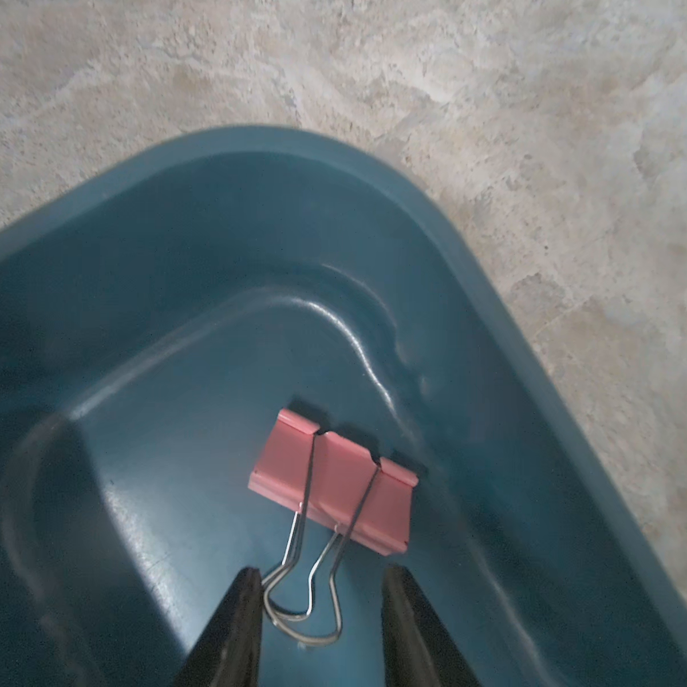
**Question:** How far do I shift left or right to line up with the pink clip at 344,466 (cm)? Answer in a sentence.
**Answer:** The sideways correction needed to align the end effector with the pink clip at 344,466 is 0.7cm right.

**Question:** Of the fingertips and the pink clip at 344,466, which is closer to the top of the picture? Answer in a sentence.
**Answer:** The pink clip at 344,466 is nearer the top of the picture than the fingertips.

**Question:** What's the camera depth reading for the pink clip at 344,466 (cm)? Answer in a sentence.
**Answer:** Looking through the camera, the pink clip at 344,466 is about 12.8cm away.

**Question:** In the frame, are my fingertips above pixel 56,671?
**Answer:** Yes.

